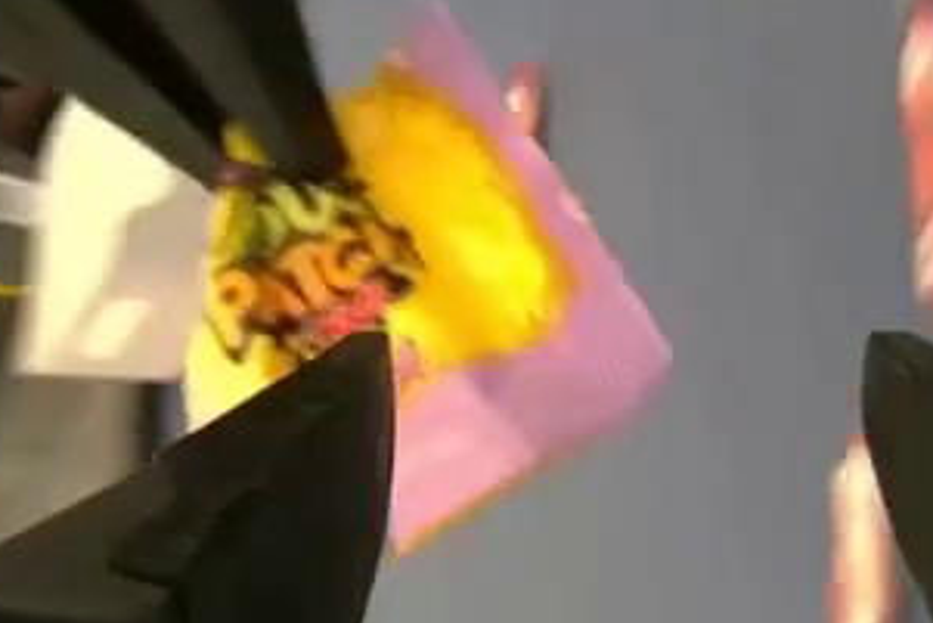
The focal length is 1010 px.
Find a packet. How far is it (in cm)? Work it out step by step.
Location: (441, 246)
Edges: (188, 421), (566, 189)
Apparent size = sqrt((566 - 188)^2 + (421 - 189)^2) = 444 px
Actual size: about 6.1 cm
Depth = focal length * actual size / apparent size = 1010 * 6.1 / 444 = 13.9 cm
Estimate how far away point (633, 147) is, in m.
0.34
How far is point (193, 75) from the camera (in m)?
0.15
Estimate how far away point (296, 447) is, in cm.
7.5
